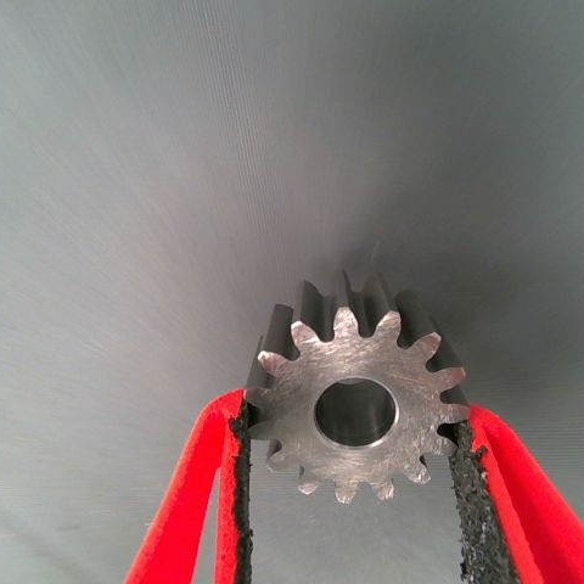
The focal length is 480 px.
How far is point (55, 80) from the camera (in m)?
0.11
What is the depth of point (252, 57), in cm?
10.2
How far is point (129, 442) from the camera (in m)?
0.15
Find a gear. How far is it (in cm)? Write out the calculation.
Pixel: (381, 404)
Edges: (247, 397), (464, 376)
Size in the image = √((464 - 247)² + (397 - 376)²) = 218 px
Physical size ≈ 3.9 cm
Distance from the camera = focal length · physical size / size in the image = 480 · 3.9 / 218 = 8.6 cm
